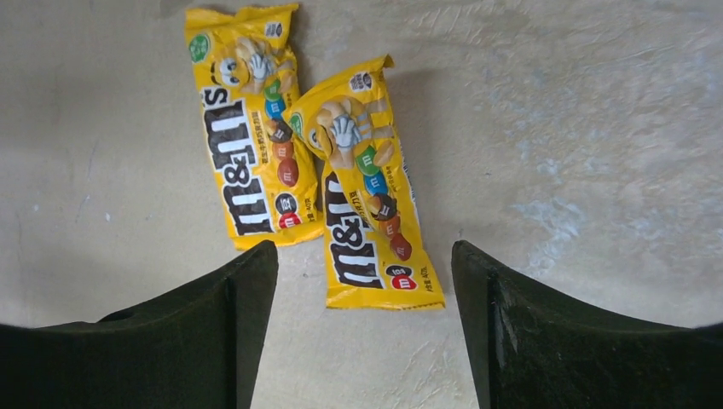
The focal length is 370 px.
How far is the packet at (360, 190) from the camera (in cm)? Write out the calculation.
True span ≈ 11.9 cm
Edges: (335, 75), (386, 308)
Span in the image = √((386 − 335)² + (308 − 75)²) = 239 px
Distance from the camera = focal length × true span / span in the image = 370 × 11.9 / 239 = 18.4 cm
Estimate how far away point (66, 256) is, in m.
0.275
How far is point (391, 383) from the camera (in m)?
0.215
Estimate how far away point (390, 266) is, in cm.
17.6
